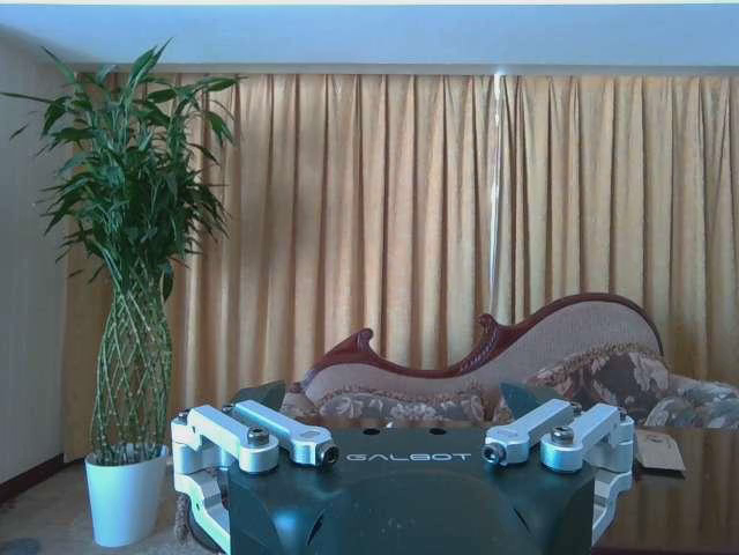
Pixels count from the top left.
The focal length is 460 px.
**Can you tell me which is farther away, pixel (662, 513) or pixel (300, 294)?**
pixel (300, 294)

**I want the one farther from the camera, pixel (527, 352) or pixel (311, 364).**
pixel (311, 364)

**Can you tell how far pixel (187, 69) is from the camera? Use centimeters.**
264 centimeters

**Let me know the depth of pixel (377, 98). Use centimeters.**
268 centimeters

